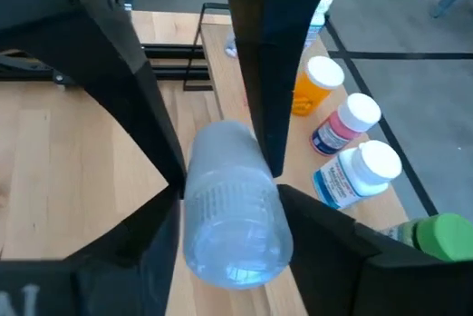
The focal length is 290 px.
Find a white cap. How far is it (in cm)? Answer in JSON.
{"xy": [358, 110], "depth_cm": 29.6}
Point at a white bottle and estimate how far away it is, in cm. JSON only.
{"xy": [354, 178], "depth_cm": 27.3}
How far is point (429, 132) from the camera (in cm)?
172.3
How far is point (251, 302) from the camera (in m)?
0.397
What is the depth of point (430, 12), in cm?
248.1
